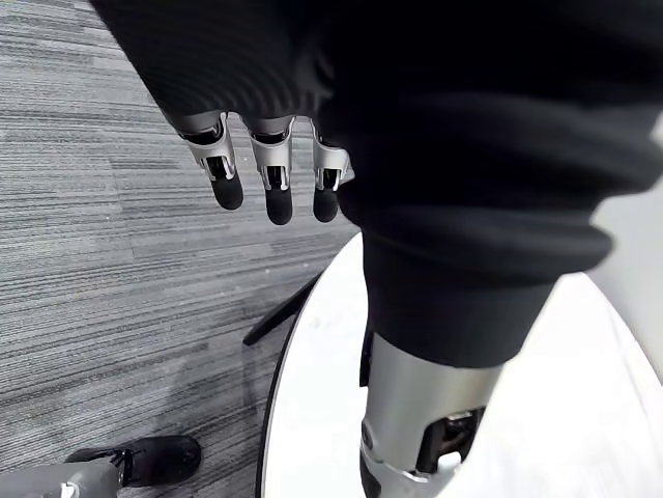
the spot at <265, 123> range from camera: 0.137 m.
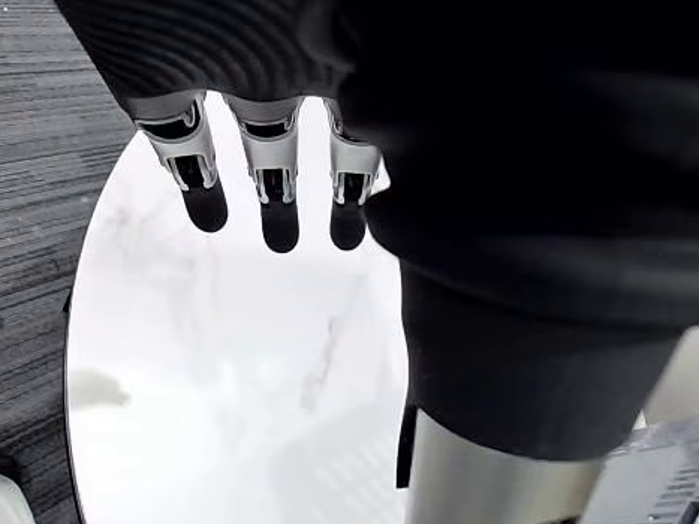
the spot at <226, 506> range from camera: 0.252 m.
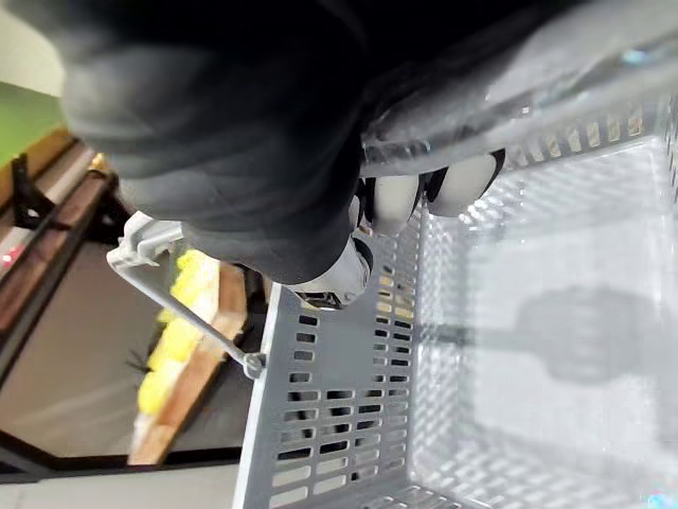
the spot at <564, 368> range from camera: 0.261 m.
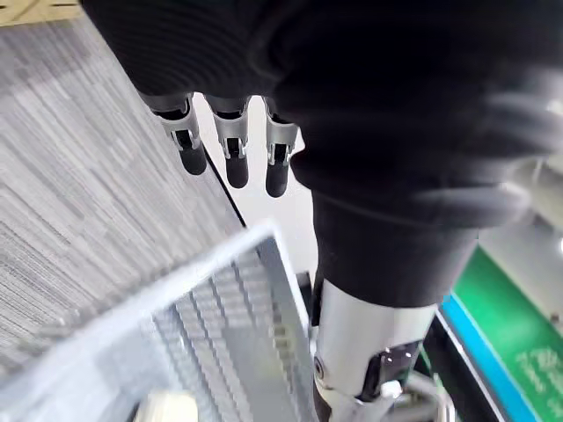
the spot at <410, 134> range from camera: 0.075 m.
